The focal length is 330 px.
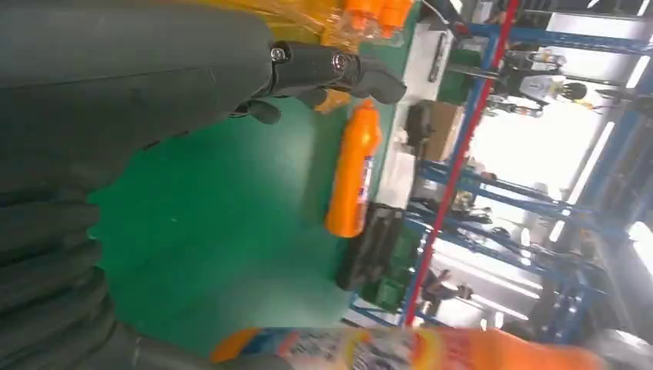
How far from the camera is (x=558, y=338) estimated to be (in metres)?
2.181

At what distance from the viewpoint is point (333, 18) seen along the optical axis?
1.418ft

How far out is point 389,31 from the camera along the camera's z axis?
1.757 feet

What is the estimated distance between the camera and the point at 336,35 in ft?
1.480
